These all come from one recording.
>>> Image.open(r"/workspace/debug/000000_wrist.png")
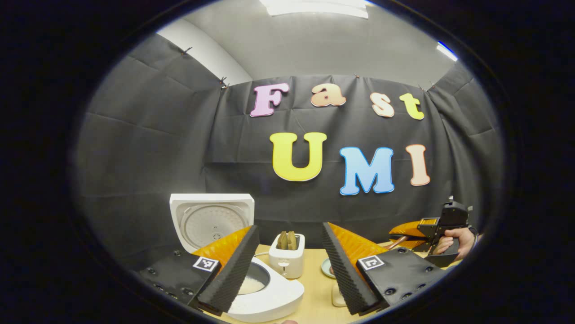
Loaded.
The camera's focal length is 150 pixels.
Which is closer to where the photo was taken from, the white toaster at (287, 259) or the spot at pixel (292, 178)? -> white toaster at (287, 259)
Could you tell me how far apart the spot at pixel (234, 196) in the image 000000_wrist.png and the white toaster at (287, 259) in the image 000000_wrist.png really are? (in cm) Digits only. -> 34.8
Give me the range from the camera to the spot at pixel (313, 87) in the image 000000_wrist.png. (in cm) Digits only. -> 95.0
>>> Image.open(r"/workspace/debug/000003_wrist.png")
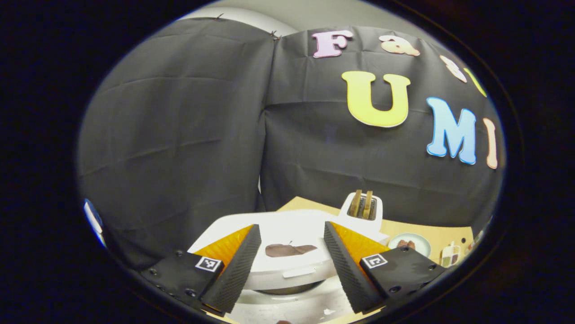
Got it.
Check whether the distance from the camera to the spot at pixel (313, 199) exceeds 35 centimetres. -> yes
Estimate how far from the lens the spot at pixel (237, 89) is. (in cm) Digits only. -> 69.6
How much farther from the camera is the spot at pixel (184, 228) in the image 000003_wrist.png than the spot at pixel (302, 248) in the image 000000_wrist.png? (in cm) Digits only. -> 8.9
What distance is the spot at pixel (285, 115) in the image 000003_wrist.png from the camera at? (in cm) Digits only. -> 81.6
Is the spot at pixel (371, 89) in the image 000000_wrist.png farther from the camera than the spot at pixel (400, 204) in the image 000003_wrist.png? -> yes
